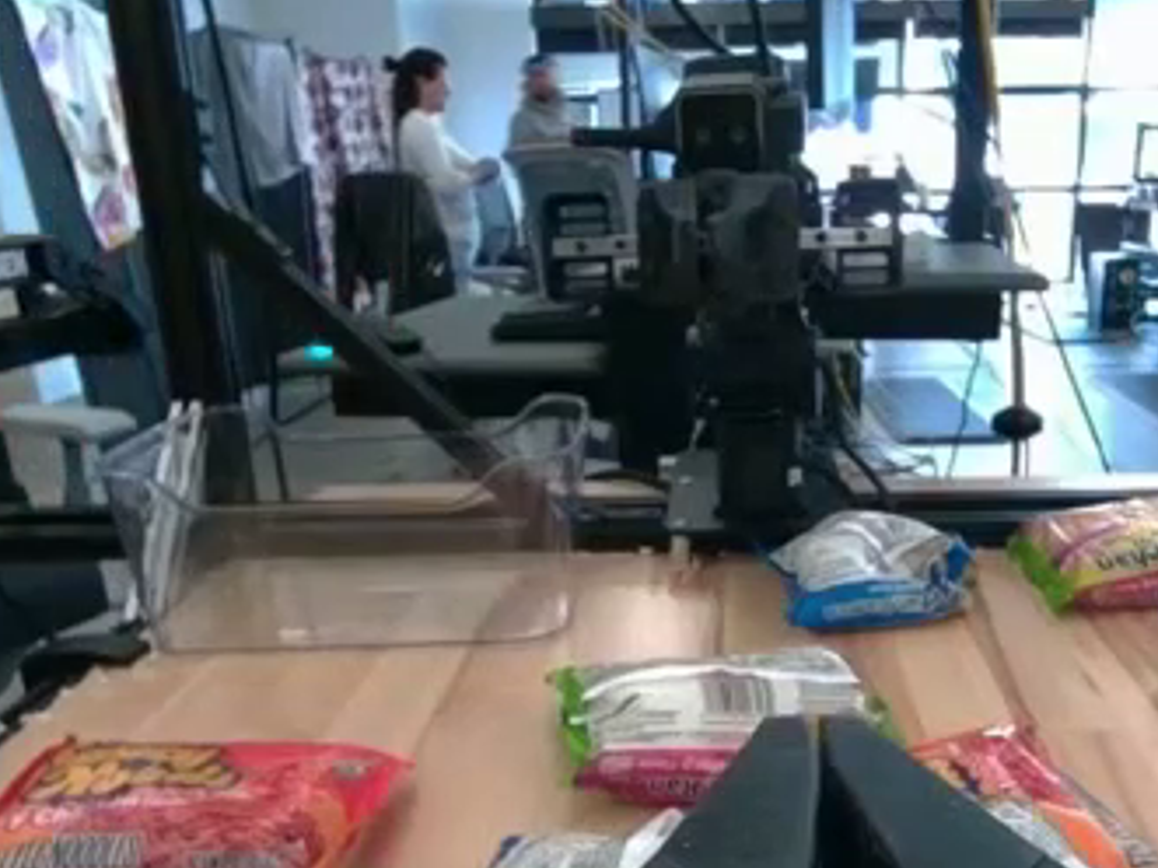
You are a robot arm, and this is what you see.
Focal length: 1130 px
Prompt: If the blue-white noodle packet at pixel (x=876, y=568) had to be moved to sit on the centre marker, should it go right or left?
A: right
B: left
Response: B

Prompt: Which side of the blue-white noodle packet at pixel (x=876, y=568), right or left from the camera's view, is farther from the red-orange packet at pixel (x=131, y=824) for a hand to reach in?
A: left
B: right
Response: B

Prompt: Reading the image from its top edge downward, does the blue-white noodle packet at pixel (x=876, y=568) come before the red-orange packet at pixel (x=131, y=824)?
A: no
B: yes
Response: B

